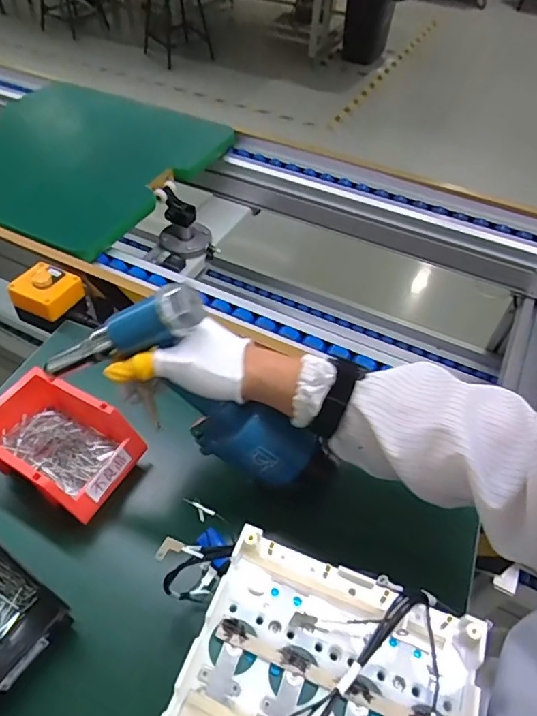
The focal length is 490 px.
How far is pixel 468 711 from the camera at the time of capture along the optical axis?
297 millimetres

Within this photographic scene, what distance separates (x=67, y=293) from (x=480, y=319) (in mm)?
901

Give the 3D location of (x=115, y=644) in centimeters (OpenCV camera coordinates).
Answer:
(-14.7, 27.6, 46.1)

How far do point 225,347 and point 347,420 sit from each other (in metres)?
0.123

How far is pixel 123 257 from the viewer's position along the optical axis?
83.3cm

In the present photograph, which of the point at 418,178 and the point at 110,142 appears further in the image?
the point at 110,142

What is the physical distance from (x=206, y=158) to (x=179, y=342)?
87.3cm

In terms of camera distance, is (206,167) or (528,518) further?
(206,167)

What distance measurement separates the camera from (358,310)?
134.0 centimetres

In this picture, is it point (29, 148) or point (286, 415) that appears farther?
point (29, 148)

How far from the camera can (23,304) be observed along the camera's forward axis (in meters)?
0.724

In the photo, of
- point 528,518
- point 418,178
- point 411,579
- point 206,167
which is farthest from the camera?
point 206,167

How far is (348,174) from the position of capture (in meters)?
1.088

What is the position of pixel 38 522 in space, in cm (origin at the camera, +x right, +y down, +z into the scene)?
(-24.9, 17.8, 51.9)

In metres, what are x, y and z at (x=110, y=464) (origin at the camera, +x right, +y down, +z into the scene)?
(-0.172, 0.116, 0.526)

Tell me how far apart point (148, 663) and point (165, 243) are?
0.768 meters

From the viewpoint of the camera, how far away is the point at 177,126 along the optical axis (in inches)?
44.90

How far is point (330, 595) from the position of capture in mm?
343

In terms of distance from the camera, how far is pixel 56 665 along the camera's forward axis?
44.1cm

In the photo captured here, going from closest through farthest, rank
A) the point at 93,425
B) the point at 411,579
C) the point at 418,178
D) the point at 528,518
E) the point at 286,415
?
the point at 528,518 < the point at 286,415 < the point at 93,425 < the point at 411,579 < the point at 418,178

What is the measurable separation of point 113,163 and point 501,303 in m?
0.972

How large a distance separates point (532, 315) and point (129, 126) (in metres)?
0.992

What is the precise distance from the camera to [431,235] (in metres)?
0.981
